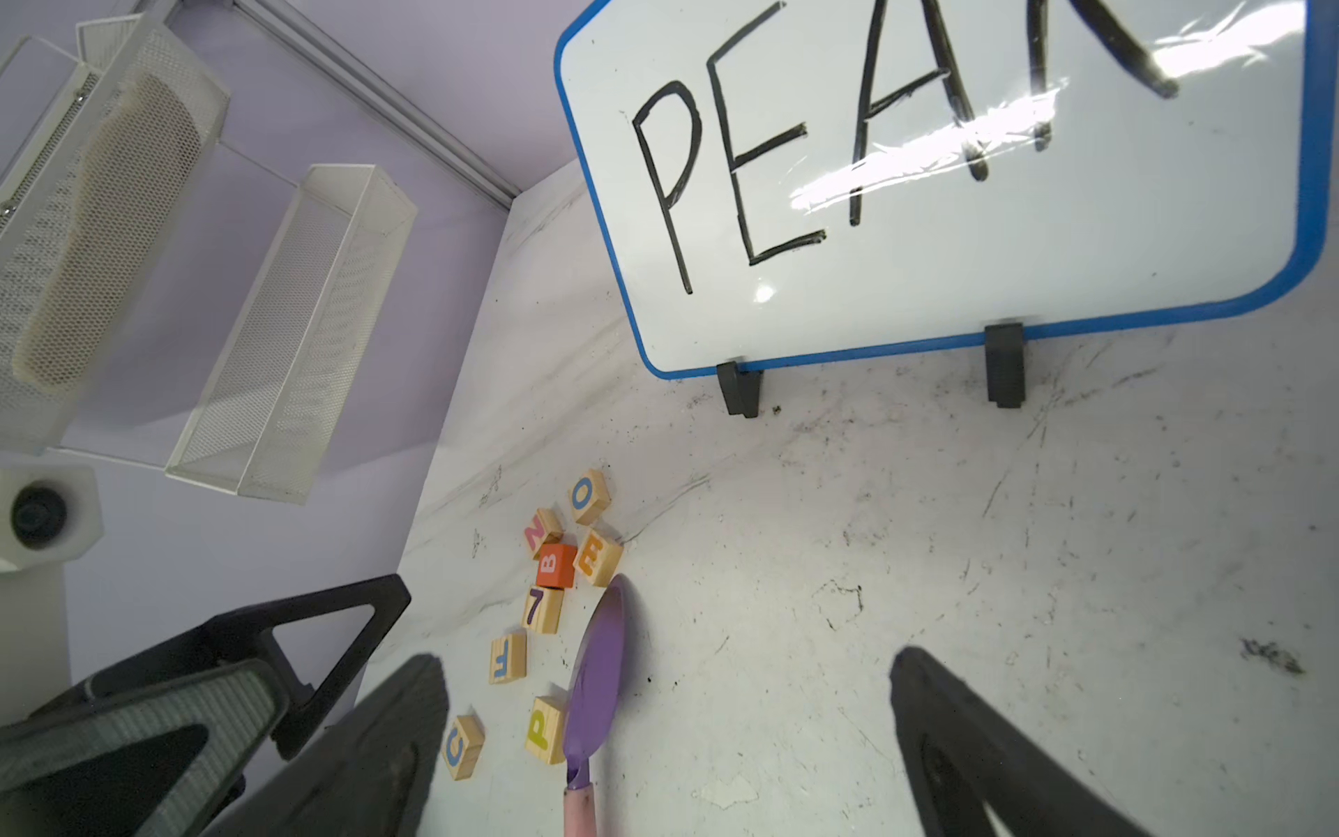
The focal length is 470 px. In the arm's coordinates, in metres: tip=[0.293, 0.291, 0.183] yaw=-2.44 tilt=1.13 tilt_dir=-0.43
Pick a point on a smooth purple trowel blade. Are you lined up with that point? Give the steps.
Smooth purple trowel blade: pixel (597, 669)
Where the gripper would land, going straight down: (920, 682)
Gap right in the image ≈ -0.174 m
Gap up in the image ≈ 0.005 m
Image right, in the arm's axes = (cos(yaw), sin(yaw)) = (cos(-2.44), sin(-2.44)) = (-0.764, -0.645)
Image up, in the arm's axes = (-sin(yaw), cos(yaw)) = (0.645, -0.764)
Move = gap right × image right + gap up × image up = -0.174 × (-0.764, -0.645) + 0.005 × (0.645, -0.764) = (0.136, 0.108) m
Goal = tip + move = (0.293, 0.291) + (0.136, 0.108) = (0.429, 0.399) m
Distance to move = √(0.136² + 0.108²) = 0.174 m
Lined up (within 0.02 m)? 0.174 ≥ 0.02, so no
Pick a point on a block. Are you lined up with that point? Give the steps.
Block: pixel (551, 713)
Where the gripper would land, going straight down: (920, 682)
Gap right in the image ≈ -0.233 m
Gap up in the image ≈ -0.019 m
Image right, in the arm's axes = (cos(yaw), sin(yaw)) = (cos(-2.44), sin(-2.44)) = (-0.764, -0.645)
Image up, in the arm's axes = (-sin(yaw), cos(yaw)) = (0.645, -0.764)
Move = gap right × image right + gap up × image up = -0.233 × (-0.764, -0.645) + (-0.019) × (0.645, -0.764) = (0.166, 0.165) m
Goal = tip + move = (0.293, 0.291) + (0.166, 0.165) = (0.459, 0.456) m
Distance to move = √(0.166² + 0.165²) = 0.234 m
Lined up (within 0.02 m)? 0.234 ≥ 0.02, so no
